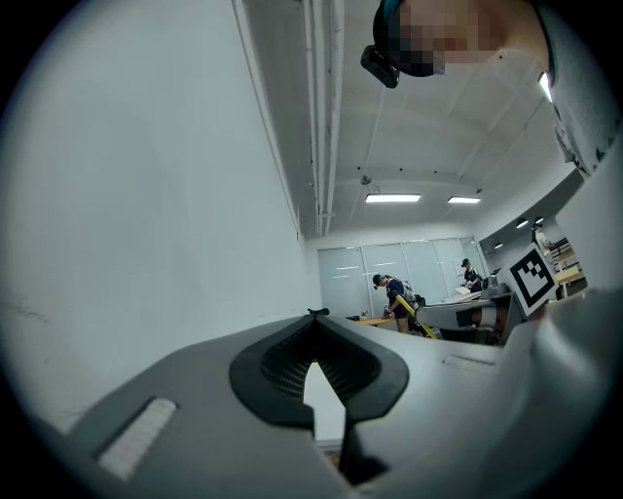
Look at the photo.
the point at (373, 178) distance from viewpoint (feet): 9.4
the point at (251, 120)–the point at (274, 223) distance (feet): 2.1
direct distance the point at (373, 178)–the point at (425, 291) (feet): 9.5
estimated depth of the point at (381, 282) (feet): 7.7
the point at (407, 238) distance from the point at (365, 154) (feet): 7.4
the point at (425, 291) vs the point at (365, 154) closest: point at (365, 154)
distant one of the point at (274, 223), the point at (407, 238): point at (407, 238)
